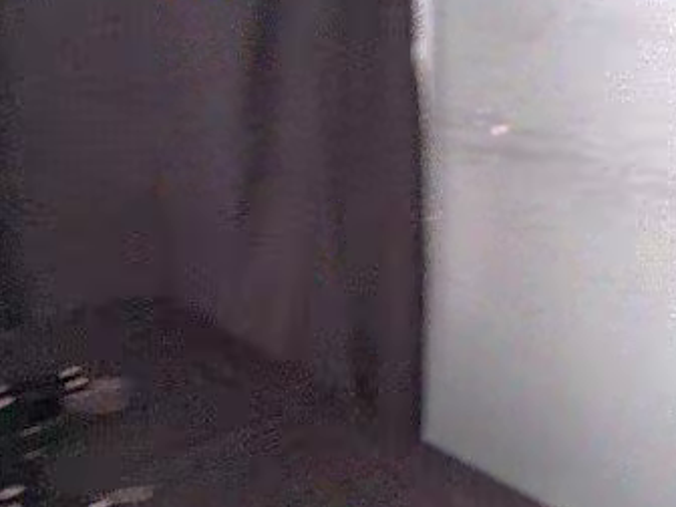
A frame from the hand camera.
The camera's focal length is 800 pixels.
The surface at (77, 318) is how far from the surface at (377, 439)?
Best guess: 0.410 m.
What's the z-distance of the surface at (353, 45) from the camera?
Roughly 0.879 m.
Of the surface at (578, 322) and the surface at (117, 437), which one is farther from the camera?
That's the surface at (578, 322).
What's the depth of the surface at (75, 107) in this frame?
The depth is 0.811 m.
